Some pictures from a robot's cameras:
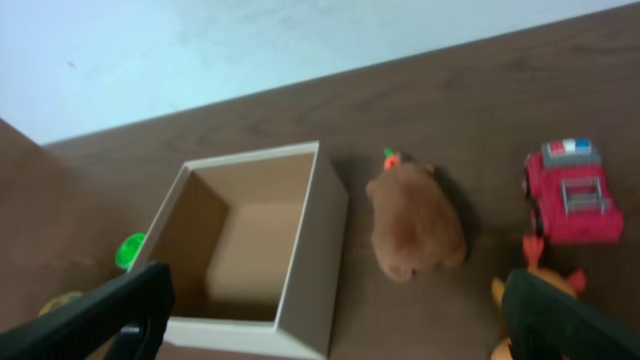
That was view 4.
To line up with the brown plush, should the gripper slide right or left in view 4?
right
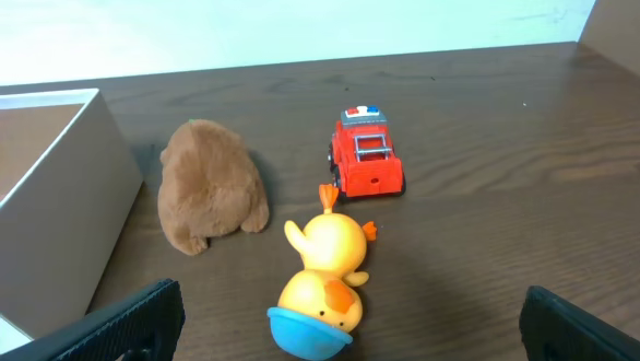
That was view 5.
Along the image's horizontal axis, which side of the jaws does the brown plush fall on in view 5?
left
